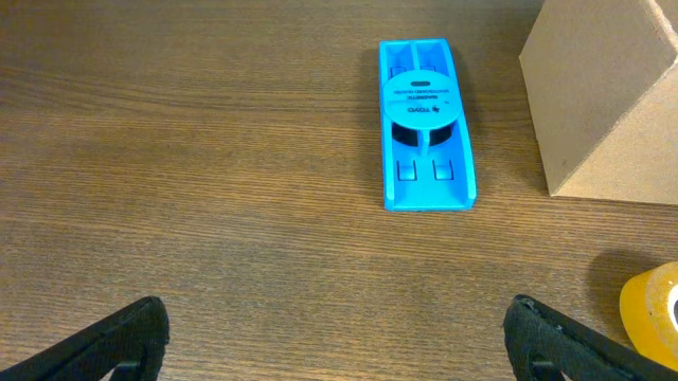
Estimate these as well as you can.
Question: Which vertical way does the arm shift, in its camera's picture, to aim straight at the box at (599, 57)? Answer in a sentence.
Answer: In this camera frame, the fingers aim at the box once they move up.

Question: How far ahead of the fingertips is the box, measured along the gripper's pointing direction, in cm? Answer in a sentence.
Answer: The approach-axis offset between the TCP and the box is 11.5 centimetres.

Question: If you want to line up with the box, is it a left or a right move? Tell me briefly.
Answer: Measured against the claw, the box lies right.

